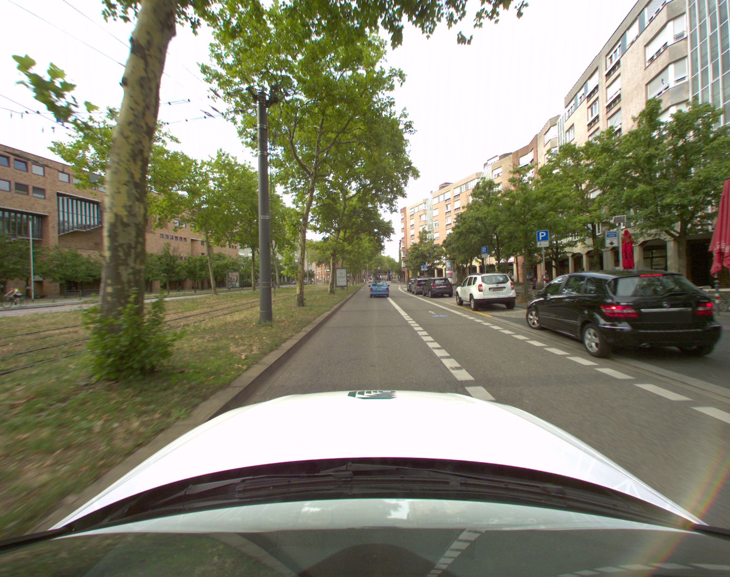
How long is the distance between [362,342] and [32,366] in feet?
20.3

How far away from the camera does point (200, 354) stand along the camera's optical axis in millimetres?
5119

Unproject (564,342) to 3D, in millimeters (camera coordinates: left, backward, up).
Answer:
(-4525, -6630, -1215)

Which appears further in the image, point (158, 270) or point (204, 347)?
point (158, 270)

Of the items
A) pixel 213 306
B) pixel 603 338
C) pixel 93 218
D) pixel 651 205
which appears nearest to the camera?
pixel 603 338

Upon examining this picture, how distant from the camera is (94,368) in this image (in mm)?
4228

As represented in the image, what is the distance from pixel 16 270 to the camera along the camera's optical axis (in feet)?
102

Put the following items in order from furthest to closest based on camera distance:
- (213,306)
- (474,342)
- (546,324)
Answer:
1. (213,306)
2. (546,324)
3. (474,342)

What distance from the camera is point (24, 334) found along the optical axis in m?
9.49

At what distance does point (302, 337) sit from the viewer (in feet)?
23.4

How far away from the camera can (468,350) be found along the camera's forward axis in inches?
240

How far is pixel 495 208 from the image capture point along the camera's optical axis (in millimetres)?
14431

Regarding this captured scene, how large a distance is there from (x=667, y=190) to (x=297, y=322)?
1666 cm

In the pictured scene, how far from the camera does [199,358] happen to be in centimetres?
482

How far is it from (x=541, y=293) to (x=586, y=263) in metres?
28.1

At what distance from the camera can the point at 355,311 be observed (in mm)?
13658

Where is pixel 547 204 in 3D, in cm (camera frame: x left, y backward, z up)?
(-821, -1295, 374)

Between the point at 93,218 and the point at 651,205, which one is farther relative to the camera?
the point at 93,218

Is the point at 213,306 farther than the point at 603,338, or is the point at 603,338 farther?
the point at 213,306

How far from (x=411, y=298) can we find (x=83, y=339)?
18195 mm

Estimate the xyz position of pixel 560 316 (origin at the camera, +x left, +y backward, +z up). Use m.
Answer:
(-4.52, -6.75, -0.63)

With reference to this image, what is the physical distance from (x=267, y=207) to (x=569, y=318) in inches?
339

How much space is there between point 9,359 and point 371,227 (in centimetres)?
3164
